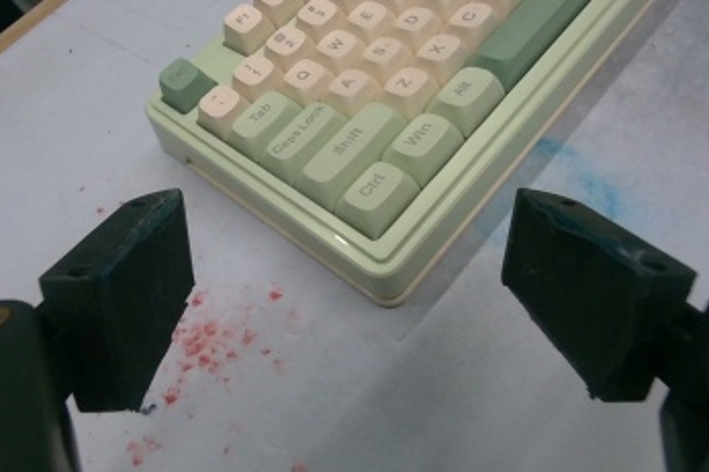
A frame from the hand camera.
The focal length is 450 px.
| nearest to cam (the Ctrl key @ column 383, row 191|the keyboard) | Ctrl key |
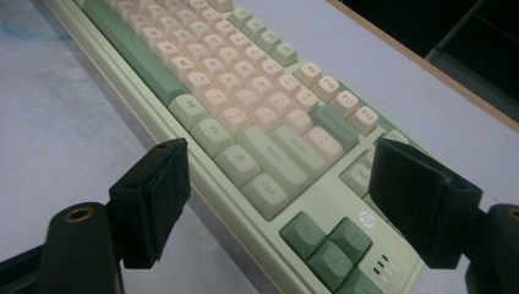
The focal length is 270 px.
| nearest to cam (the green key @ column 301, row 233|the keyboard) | green key |
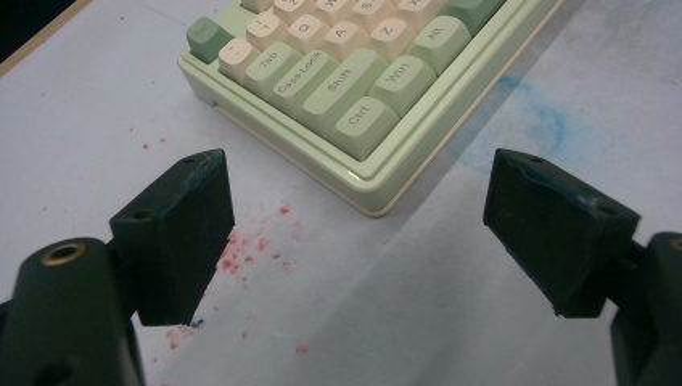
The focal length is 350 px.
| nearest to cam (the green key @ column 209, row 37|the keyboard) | keyboard |
